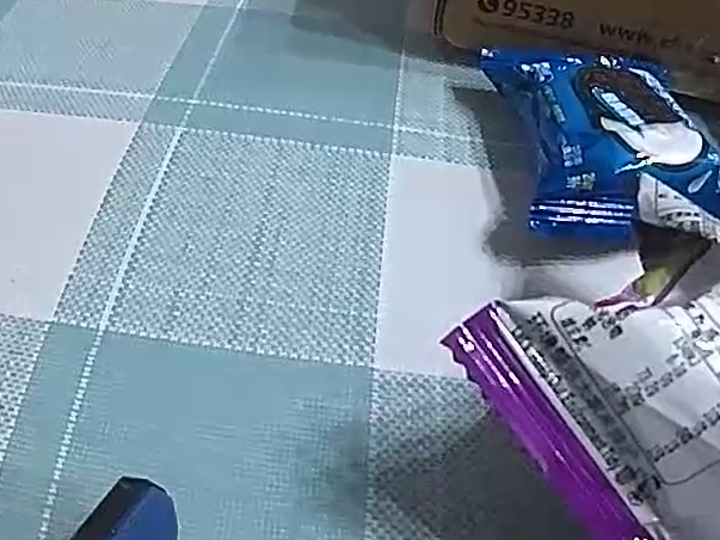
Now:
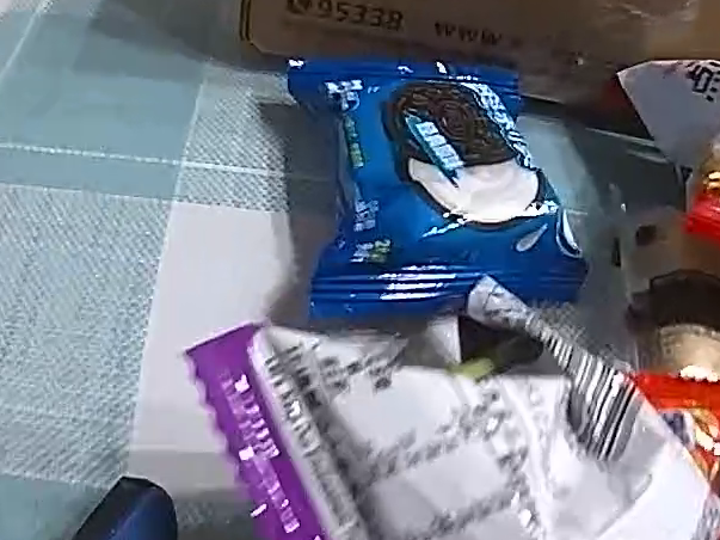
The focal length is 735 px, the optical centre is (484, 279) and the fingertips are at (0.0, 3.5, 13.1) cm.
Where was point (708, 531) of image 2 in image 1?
out of view
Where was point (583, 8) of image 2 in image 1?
out of view
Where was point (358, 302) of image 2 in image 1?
[570, 224]
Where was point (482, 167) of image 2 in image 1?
[659, 125]
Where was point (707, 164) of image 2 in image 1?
out of view
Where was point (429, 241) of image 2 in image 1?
[626, 174]
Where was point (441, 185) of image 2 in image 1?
[629, 135]
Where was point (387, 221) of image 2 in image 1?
[591, 159]
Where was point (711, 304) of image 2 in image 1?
out of view
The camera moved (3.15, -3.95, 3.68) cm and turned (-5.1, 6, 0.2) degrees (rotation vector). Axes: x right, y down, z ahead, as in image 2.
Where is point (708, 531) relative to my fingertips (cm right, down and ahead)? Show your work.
Same point in image 1: out of view, so can't triangulate
Estimated depth ≈ 11.9 cm
Right of the camera ≈ 3.9 cm
Down from the camera ≈ 4.4 cm
From the fingertips = (right, down, depth) - fingertips = (3.9, 4.4, 11.9) - (0.0, 3.5, 13.1) = (3.9, 0.9, -1.2) cm
If I closed now, would that point be between the fingertips? maybe
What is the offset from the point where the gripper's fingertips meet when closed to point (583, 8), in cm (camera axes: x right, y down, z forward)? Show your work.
Same point in image 1: out of view, so can't triangulate
Estimated depth ≈ 22.0 cm
Right of the camera ≈ 3.1 cm
Down from the camera ≈ -8.5 cm
From the fingertips = (right, down, depth) - fingertips = (3.1, -8.5, 22.0) - (0.0, 3.5, 13.1) = (3.1, -12.0, 8.9) cm
If I closed now, would that point be between the fingertips? no
